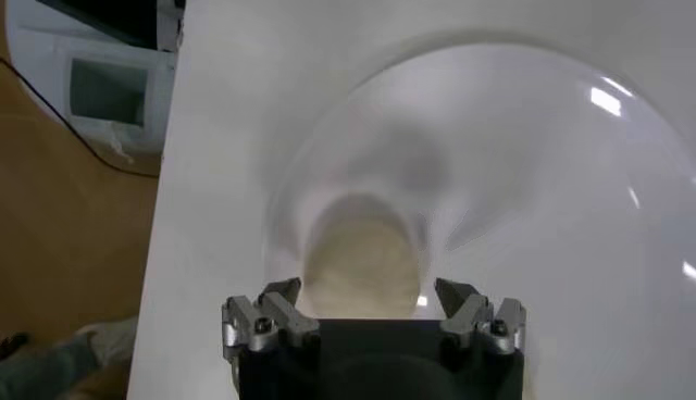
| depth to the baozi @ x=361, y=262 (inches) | 10 |
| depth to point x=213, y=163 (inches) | 10 |
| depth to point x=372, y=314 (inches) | 11 |
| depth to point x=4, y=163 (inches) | 41 |
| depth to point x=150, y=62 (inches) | 29 |
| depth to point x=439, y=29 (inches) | 10 |
